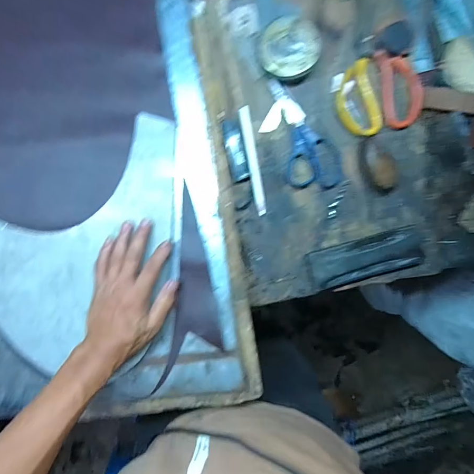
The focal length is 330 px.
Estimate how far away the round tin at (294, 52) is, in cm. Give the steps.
Edges: (289, 15), (289, 81)
Real size across the view ≈ 8.5 cm
Size in pixels = 81 - 15 = 66 px
Depth = focal length * real size / size in pixels = 330 * 8.5 / 66 = 42.5 cm
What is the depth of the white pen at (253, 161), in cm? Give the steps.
Edges: (242, 106), (262, 215)
Real size across the view ≈ 14.8 cm
Size in pixels = sqrt((262 - 242)^2 + (215 - 106)^2) = 111 px
Depth = focal length * real size / size in pixels = 330 * 14.8 / 111 = 44.0 cm
